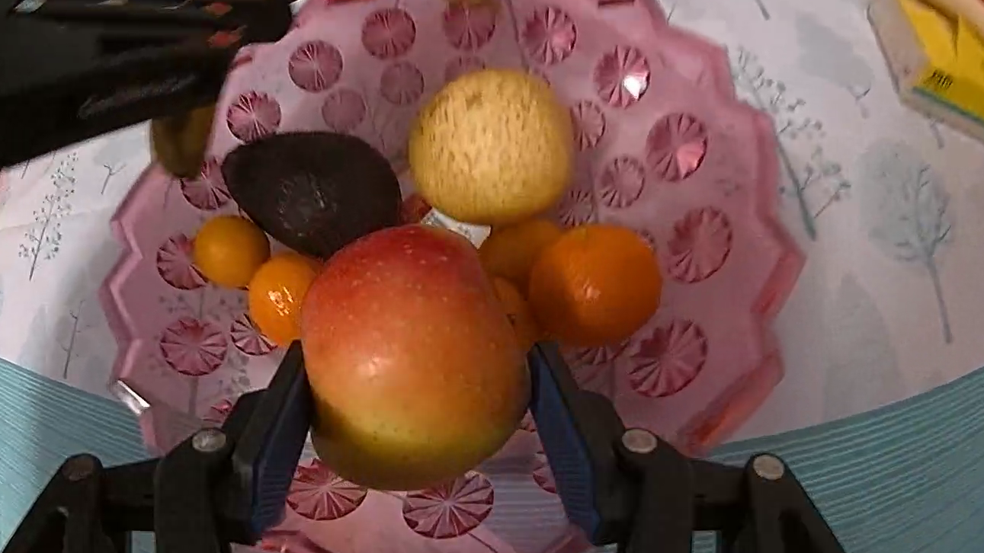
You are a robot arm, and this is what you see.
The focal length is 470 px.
> Taking the pale round fruit at (490, 145) as the fixed target, in which direction, right or left, must the dark avocado travel within the frame?
right
> which way does the pale round fruit at (490, 145) move in the image to get to the apple, up or down?
down
> The apple won't move. To reach it, does the dark avocado go up or down in the image?
down
> The apple stays put while the dark avocado is moved to it. Is that move closer to the camera or farther from the camera?
closer
> If the apple were pushed to the pale round fruit at (490, 145), would it move closer to the viewer or farther from the viewer?
farther
> Based on the photo, is the pale round fruit at (490, 145) too wide to grip with fingers that open to 1.6 inches?
yes
